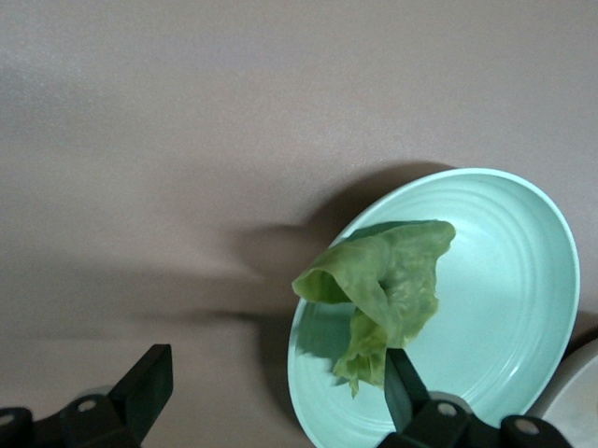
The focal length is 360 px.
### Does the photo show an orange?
No.

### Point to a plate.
(496, 309)

